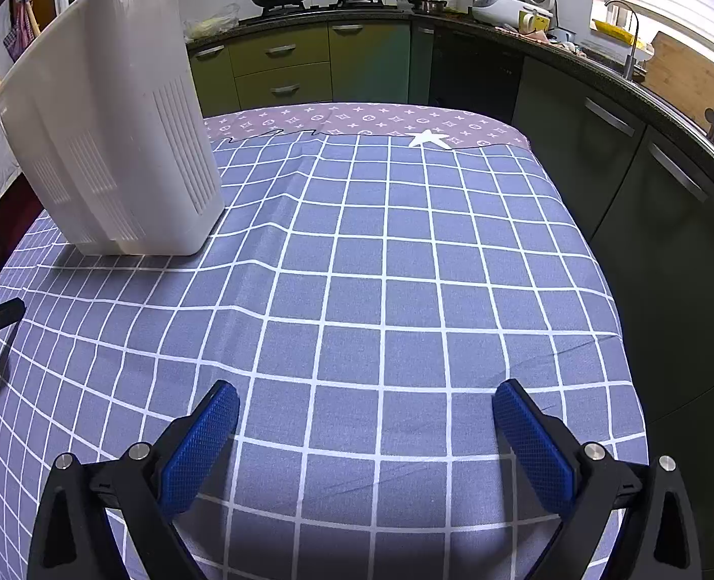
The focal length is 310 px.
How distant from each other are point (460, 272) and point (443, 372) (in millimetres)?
55

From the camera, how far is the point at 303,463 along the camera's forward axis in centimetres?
10.0

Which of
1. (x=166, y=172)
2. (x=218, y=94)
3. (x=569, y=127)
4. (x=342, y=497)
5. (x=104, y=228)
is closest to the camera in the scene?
(x=342, y=497)

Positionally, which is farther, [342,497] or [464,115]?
[464,115]

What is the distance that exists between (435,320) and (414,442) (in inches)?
2.14

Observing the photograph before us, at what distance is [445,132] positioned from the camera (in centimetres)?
25.3

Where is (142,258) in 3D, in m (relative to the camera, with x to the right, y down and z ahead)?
(-0.140, -0.022, 0.168)

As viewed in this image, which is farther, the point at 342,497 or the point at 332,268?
the point at 332,268

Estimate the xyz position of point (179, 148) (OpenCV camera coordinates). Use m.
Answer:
(-0.090, -0.073, 0.128)

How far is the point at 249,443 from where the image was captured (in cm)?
10.4

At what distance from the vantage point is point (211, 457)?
3.26 inches

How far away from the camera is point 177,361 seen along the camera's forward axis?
125mm

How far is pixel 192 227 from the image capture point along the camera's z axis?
15.6 centimetres

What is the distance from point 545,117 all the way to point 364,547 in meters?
0.84

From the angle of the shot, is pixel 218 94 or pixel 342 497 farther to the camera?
pixel 218 94

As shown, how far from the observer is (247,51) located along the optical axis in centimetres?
108.7

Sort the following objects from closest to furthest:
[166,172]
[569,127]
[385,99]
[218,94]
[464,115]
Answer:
[166,172] → [464,115] → [569,127] → [218,94] → [385,99]

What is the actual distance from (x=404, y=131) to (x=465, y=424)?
0.24m

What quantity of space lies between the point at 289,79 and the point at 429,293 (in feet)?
5.17

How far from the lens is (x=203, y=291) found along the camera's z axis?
149mm

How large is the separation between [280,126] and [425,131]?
14.0 centimetres

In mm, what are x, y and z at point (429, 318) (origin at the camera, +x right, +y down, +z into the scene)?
(32, 12, 135)

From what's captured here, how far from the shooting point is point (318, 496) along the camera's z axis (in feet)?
0.30
